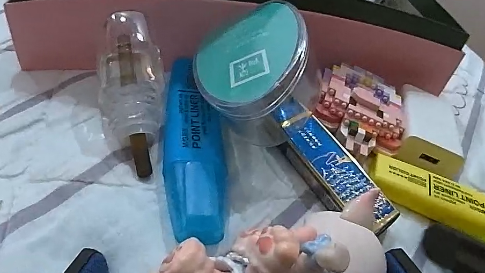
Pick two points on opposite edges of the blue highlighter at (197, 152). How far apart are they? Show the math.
Actual size ~ 2.6 cm
Opposite edges: (162, 152), (225, 152)
Apparent size = 225 - 162 = 63 px
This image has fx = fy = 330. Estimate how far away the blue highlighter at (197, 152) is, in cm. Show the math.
Distance from the camera = focal length * actual size / apparent size = 330 * 2.6 / 63 = 13.6 cm
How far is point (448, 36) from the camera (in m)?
0.17
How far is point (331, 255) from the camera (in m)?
0.08
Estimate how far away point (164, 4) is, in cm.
14.7
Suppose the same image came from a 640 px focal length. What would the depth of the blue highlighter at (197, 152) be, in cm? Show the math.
Distance from the camera = focal length * actual size / apparent size = 640 * 2.6 / 63 = 26.4 cm
